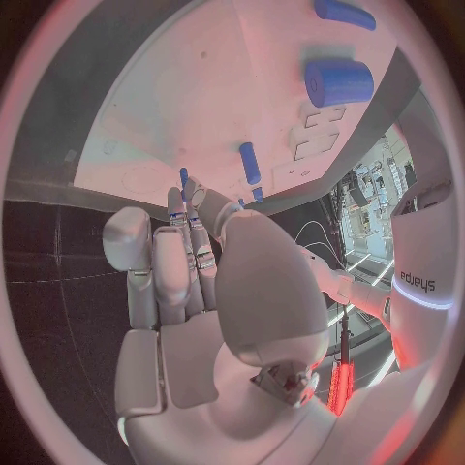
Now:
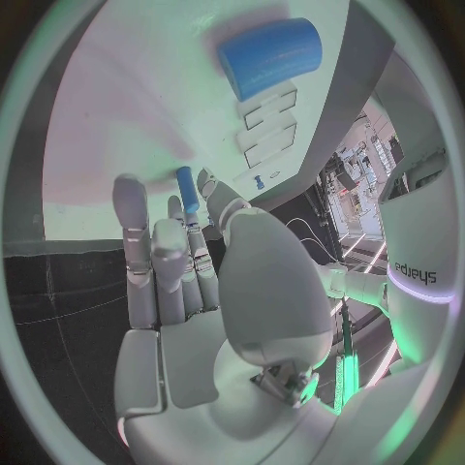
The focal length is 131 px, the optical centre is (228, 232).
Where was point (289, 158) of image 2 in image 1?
[320, 161]
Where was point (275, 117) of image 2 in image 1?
[325, 124]
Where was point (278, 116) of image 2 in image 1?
[327, 124]
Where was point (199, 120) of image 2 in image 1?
[272, 107]
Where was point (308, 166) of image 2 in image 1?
[332, 172]
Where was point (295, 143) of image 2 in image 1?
[332, 149]
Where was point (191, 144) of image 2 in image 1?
[258, 125]
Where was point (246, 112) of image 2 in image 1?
[309, 114]
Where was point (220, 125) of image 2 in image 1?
[284, 117]
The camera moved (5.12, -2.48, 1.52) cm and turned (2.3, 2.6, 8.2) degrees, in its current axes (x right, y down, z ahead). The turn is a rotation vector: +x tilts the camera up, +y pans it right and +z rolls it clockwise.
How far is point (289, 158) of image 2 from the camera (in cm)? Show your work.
Match in image 1: (320, 161)
Lens distortion: too large to triangulate
Depth ≈ 22.9 cm
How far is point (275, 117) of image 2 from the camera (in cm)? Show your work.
Match in image 1: (325, 124)
Lens distortion: too large to triangulate
Depth ≈ 10.7 cm
